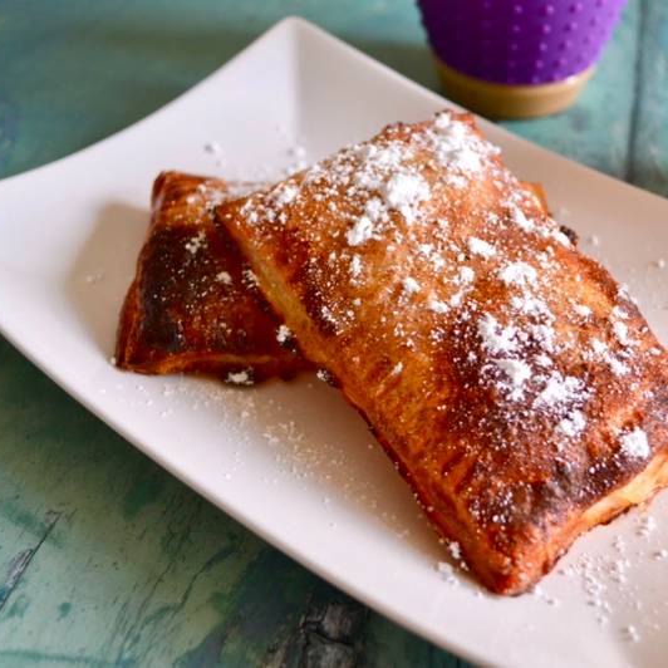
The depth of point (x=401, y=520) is 33.5 centimeters.
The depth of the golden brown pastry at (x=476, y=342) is 33.8 centimeters.
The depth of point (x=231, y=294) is 36.7 centimeters.
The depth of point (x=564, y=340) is 34.2 centimeters.
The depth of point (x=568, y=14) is 44.3 centimeters.
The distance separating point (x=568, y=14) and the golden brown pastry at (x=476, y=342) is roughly 14.5 centimeters.
